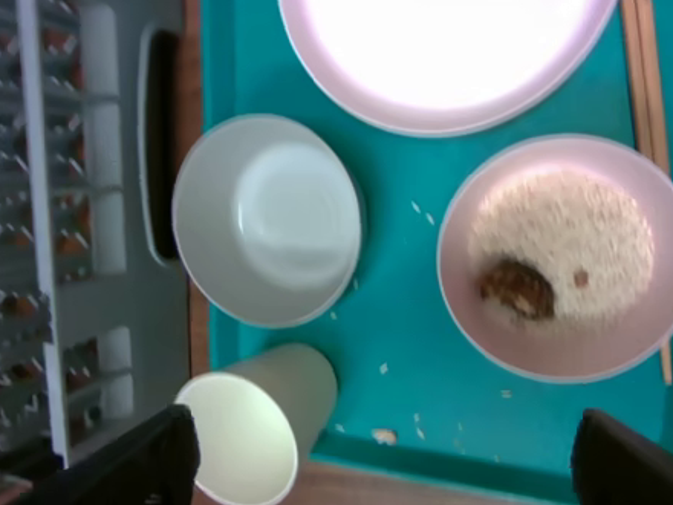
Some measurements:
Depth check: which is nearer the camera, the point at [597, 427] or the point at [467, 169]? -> the point at [597, 427]
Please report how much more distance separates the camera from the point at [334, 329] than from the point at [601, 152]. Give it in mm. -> 97 mm
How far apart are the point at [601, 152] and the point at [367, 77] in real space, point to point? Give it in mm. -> 137 mm
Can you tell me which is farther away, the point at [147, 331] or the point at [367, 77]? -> the point at [147, 331]
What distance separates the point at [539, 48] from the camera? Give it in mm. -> 255 mm
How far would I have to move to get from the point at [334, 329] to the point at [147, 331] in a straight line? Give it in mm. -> 124 mm
